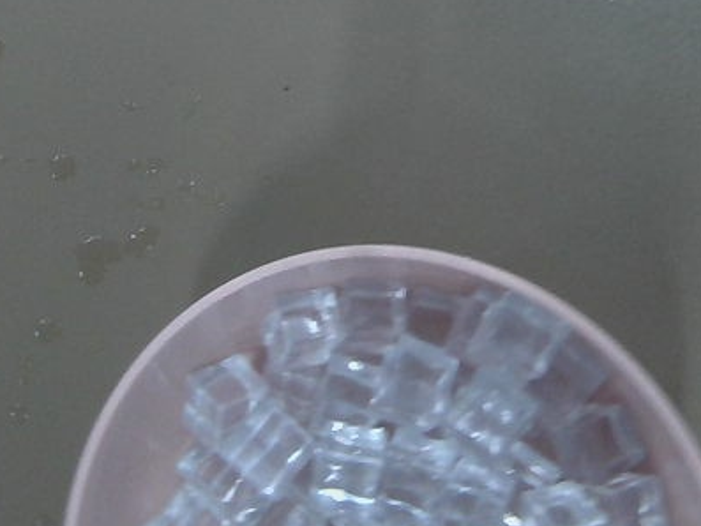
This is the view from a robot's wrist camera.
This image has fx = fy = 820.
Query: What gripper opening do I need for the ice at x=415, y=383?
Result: 0.9 inches
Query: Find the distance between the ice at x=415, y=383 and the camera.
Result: 10.7 inches
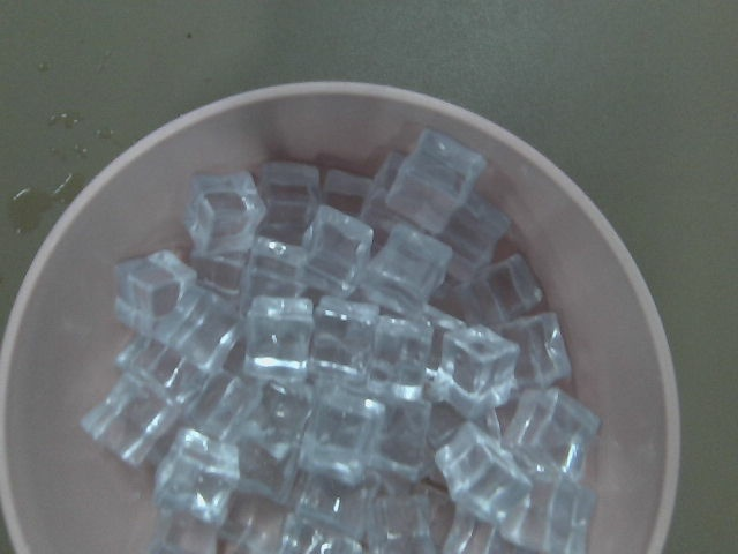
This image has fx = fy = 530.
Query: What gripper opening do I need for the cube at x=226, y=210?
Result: 1.1 inches
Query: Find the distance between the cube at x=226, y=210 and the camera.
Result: 7.6 inches
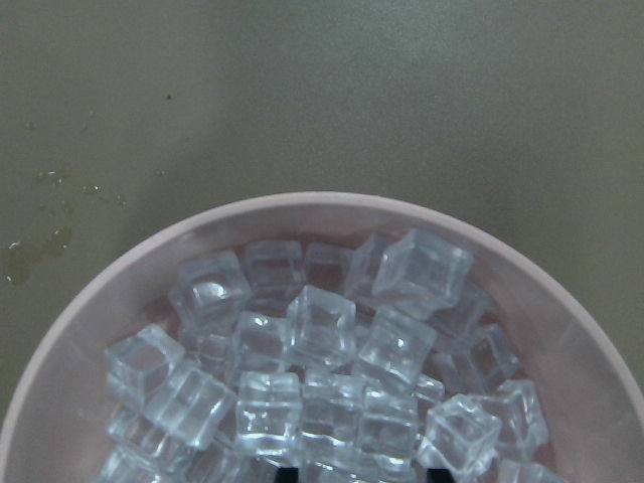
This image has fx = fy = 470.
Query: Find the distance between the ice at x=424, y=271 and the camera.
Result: 6.1 inches
